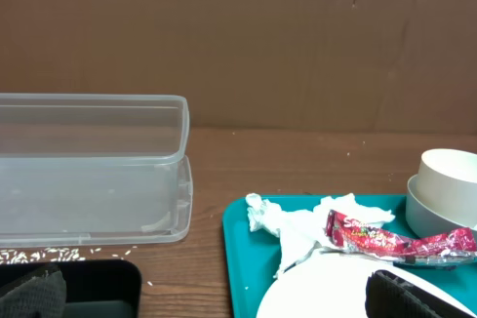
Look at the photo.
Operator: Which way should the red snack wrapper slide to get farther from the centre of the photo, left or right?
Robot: right
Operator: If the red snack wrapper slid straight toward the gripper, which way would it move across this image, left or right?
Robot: left
